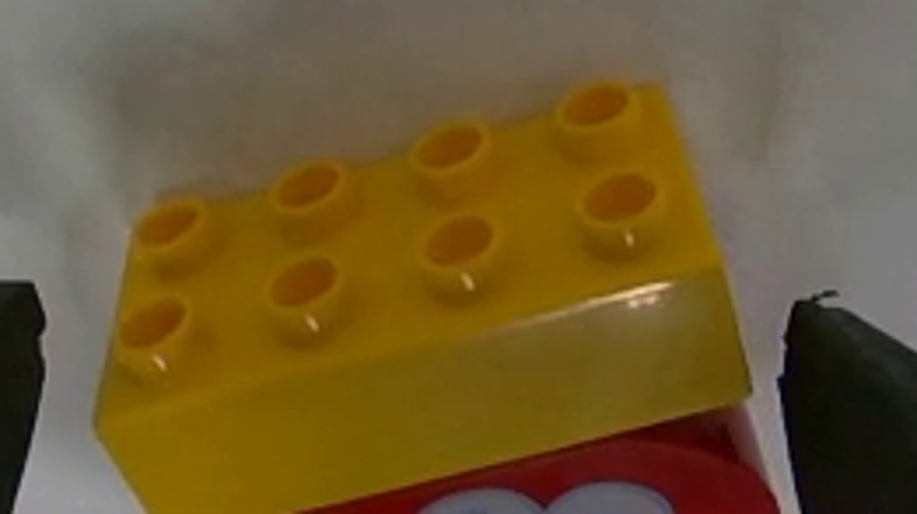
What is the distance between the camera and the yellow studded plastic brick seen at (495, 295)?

13.2 cm

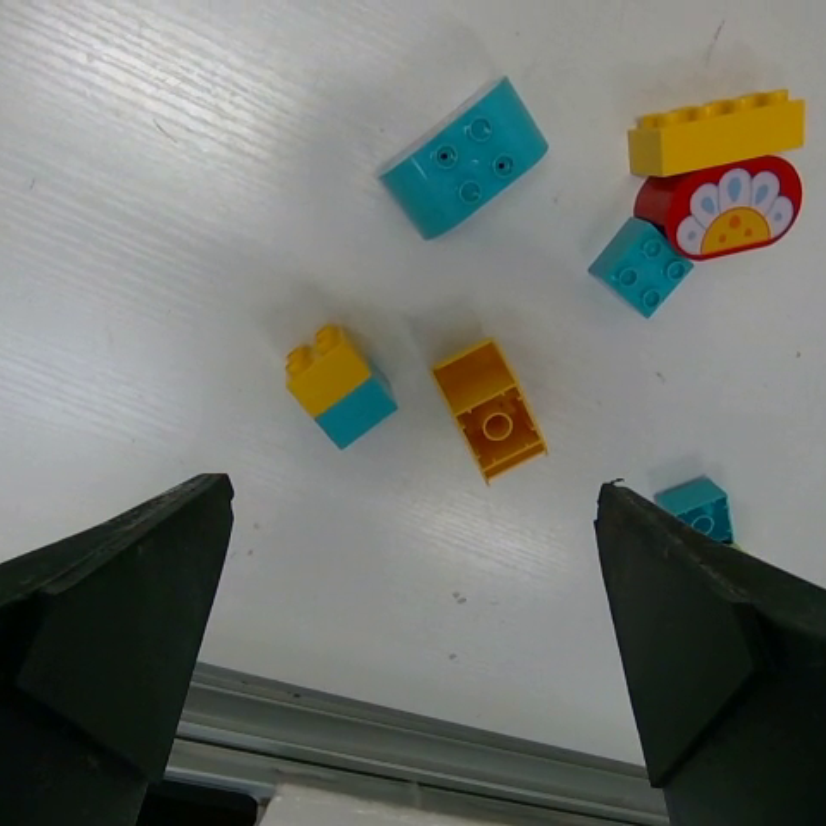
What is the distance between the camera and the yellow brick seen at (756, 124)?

27.6 cm

